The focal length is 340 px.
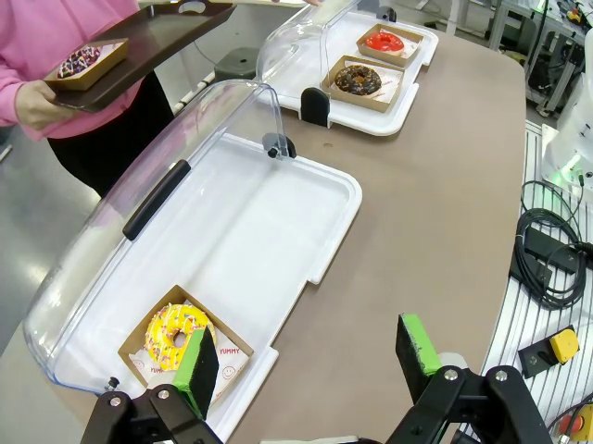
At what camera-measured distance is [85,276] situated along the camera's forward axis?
0.898 ft

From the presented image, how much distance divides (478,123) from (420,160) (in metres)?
0.187

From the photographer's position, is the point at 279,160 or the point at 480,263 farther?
the point at 279,160

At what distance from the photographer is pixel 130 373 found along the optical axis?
1.283 feet

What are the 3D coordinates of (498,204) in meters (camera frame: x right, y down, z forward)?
(0.340, -0.036, 0.493)

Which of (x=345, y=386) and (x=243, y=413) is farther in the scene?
(x=345, y=386)

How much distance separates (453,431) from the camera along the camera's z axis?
13.21 inches

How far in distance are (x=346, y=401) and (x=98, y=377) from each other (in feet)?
1.070

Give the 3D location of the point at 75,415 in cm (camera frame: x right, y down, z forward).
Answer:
(-32.7, 28.2, 36.3)

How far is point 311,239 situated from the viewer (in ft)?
1.568

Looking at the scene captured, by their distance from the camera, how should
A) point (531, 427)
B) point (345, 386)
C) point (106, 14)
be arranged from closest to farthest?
point (531, 427) → point (345, 386) → point (106, 14)

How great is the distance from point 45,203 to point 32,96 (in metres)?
1.836

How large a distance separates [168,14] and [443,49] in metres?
0.672

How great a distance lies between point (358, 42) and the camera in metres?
0.687

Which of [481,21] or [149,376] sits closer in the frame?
[149,376]

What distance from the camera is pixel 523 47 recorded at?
188.0 cm

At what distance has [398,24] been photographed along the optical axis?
751 millimetres

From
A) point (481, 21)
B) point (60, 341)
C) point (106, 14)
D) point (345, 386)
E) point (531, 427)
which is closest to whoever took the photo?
point (531, 427)

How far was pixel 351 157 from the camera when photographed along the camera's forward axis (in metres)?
0.557

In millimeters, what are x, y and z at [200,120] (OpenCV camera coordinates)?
(-110, -122, 364)

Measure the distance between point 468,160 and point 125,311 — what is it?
0.620 m

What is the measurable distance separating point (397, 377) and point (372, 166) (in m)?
0.333

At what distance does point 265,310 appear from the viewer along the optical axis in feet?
1.413
